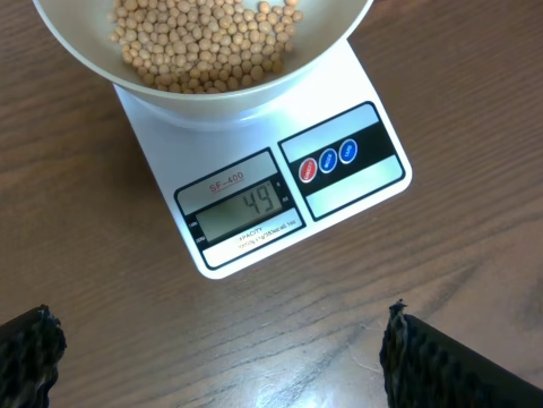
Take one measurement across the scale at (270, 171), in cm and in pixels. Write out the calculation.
Actual size ≈ 15.2 cm
Opposite edges: (159, 187), (374, 88)
Size in pixels = √((374 − 159)² + (187 − 88)²) = 237 px
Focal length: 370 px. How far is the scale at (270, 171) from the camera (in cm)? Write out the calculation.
Distance = focal length × actual size / size in pixels = 370 × 15.2 / 237 = 23.7 cm
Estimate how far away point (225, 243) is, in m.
0.230
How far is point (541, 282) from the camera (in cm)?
23.8
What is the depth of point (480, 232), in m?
0.243
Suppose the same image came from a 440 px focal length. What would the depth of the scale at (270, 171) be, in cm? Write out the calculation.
Distance = focal length × actual size / size in pixels = 440 × 15.2 / 237 = 28.2 cm
